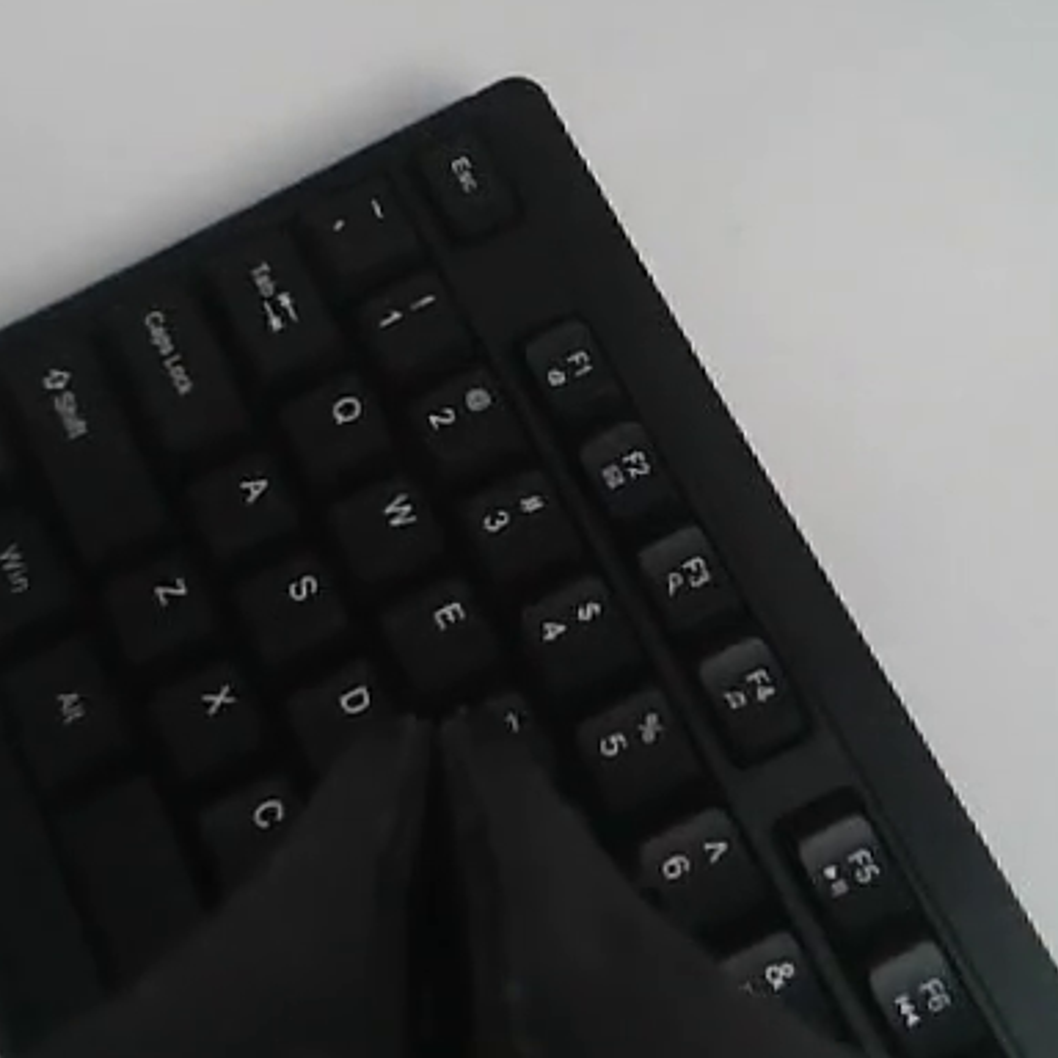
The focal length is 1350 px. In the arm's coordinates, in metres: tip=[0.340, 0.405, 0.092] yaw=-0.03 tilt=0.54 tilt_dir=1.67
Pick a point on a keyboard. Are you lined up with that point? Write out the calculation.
Keyboard: pixel (389, 447)
Spot straight below the gripper: (457, 821)
Offset right in the image ≈ -0.012 m
Offset up in the image ≈ 0.059 m
Image right, in the arm's axes = (cos(yaw), sin(yaw)) = (cos(-0.03), sin(-0.03)) = (1.000, -0.030)
Image up, in the arm's axes = (-sin(yaw), cos(yaw)) = (0.030, 1.000)
Move = offset right · image right + offset up · image up = -0.012 · (1.000, -0.030) + 0.059 · (0.030, 1.000) = (-0.010, 0.059) m
Goal = tip + move = (0.340, 0.405) + (-0.010, 0.059) = (0.330, 0.464) m
Distance to move = √((-0.010)² + 0.059²) = 0.060 m
Lined up (within 0.02 m)? 0.060 ≥ 0.02, so no
